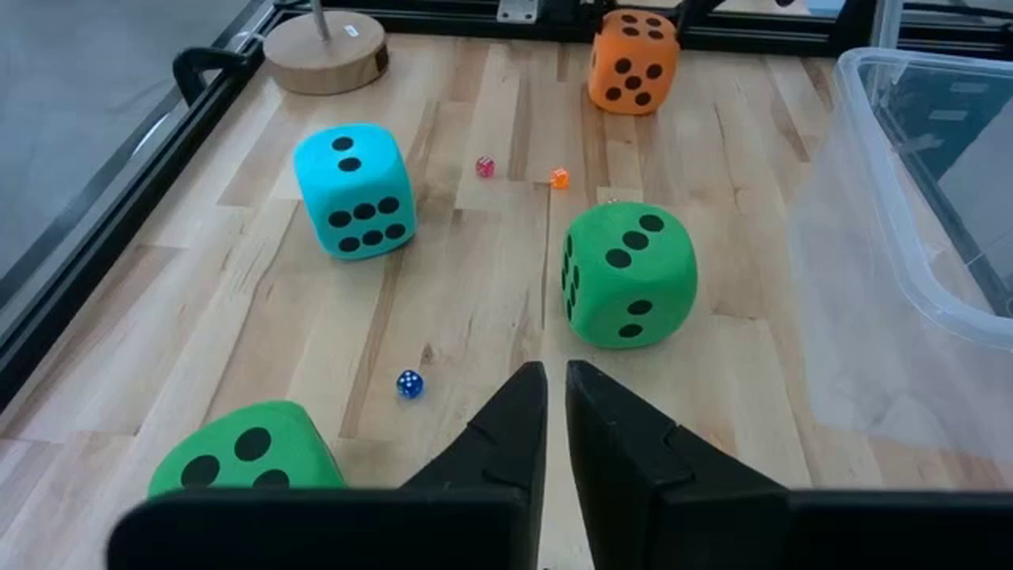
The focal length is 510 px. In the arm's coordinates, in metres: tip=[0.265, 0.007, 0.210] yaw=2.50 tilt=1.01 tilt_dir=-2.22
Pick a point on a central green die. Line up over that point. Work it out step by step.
Central green die: at (627, 246)
Where the gripper would land: below the image
Offset right in the image: about 0.068 m
Offset up in the image: about 0.178 m
Image right, in the arm's axes = (cos(yaw), sin(yaw)) = (cos(2.50), sin(2.50)) = (-0.801, 0.598)
Image up, in the arm's axes = (-sin(yaw), cos(yaw)) = (-0.598, -0.801)
Move = offset right * image right + offset up * image up = 0.068 * (-0.801, 0.598) + 0.178 * (-0.598, -0.801) = (-0.161, -0.102) m
Target = tip + move = (0.265, 0.007) + (-0.161, -0.102) = (0.104, -0.095) m
Distance to move = sqrt((-0.161)^2 + (-0.102)^2) = 0.191 m
Lined up before the move (within 0.02 m)? 0.191 >= 0.02, so no
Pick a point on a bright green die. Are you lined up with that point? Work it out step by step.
Bright green die: at (258, 448)
Where the gripper would land: below the image
Offset right in the image: about -0.133 m
Offset up in the image: about 0.039 m
Image right, in the arm's axes = (cos(yaw), sin(yaw)) = (cos(2.50), sin(2.50)) = (-0.801, 0.598)
Image up, in the arm's axes = (-sin(yaw), cos(yaw)) = (-0.598, -0.801)
Move = offset right * image right + offset up * image up = -0.133 * (-0.801, 0.598) + 0.039 * (-0.598, -0.801) = (0.083, -0.111) m
Target = tip + move = (0.265, 0.007) + (0.083, -0.111) = (0.348, -0.104) m
Distance to move = sqrt(0.083^2 + (-0.111)^2) = 0.139 m
Lined up (within 0.02 m)? 0.139 >= 0.02, so no
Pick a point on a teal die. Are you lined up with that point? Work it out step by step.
Teal die: at (350, 165)
Where the gripper would land: below the image
Offset right in the image: about -0.130 m
Offset up in the image: about 0.259 m
Image right, in the arm's axes = (cos(yaw), sin(yaw)) = (cos(2.50), sin(2.50)) = (-0.801, 0.598)
Image up, in the arm's axes = (-sin(yaw), cos(yaw)) = (-0.598, -0.801)
Move = offset right * image right + offset up * image up = -0.130 * (-0.801, 0.598) + 0.259 * (-0.598, -0.801) = (-0.051, -0.285) m
Target = tip + move = (0.265, 0.007) + (-0.051, -0.285) = (0.214, -0.278) m
Distance to move = sqrt((-0.051)^2 + (-0.285)^2) = 0.290 m
Lined up (within 0.02 m)? 0.290 >= 0.02, so no
